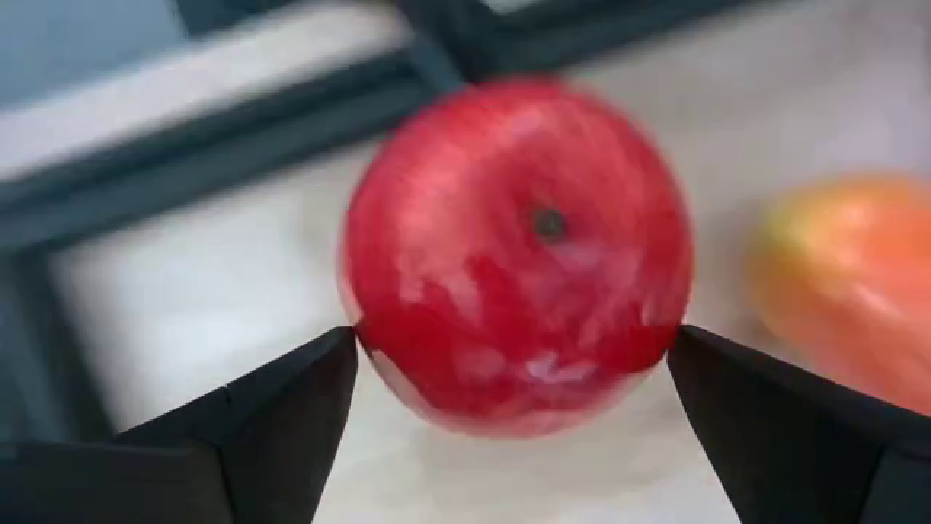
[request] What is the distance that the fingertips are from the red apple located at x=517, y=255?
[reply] 1.2 inches.
